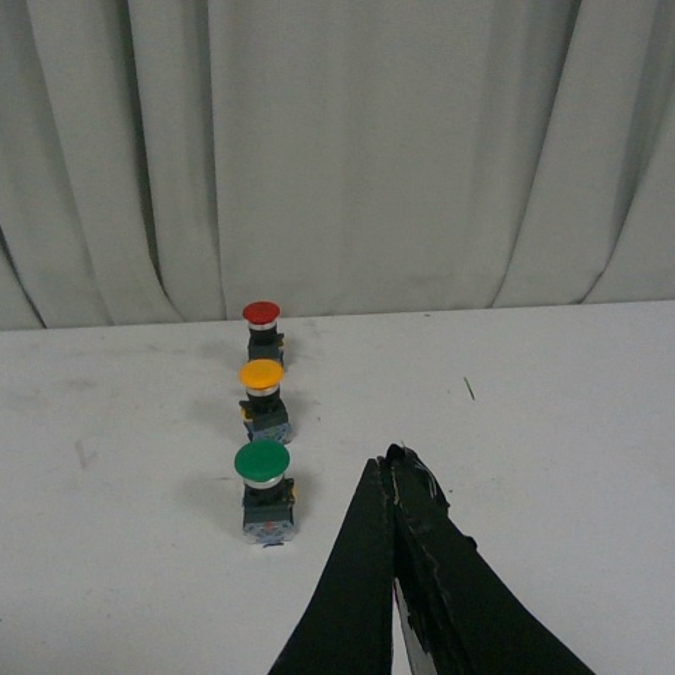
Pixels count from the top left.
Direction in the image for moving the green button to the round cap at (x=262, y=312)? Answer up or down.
Up
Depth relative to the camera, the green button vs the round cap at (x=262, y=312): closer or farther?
Closer
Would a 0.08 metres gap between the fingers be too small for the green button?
No
